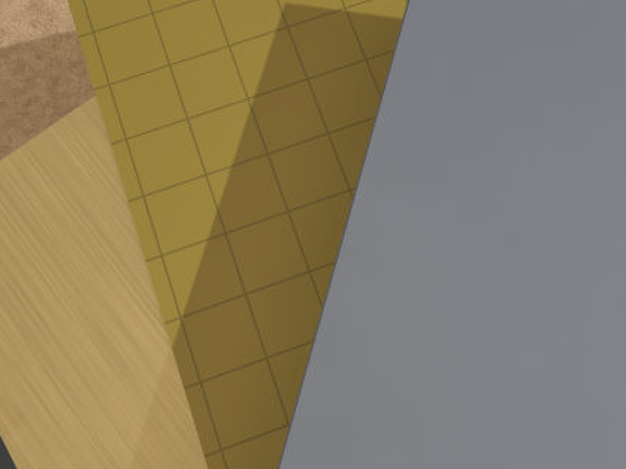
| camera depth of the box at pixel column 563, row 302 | 17 cm |
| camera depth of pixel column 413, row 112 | 19 cm |
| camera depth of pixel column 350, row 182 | 24 cm |
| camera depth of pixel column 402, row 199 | 18 cm |
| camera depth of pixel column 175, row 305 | 23 cm |
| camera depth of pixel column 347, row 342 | 17 cm |
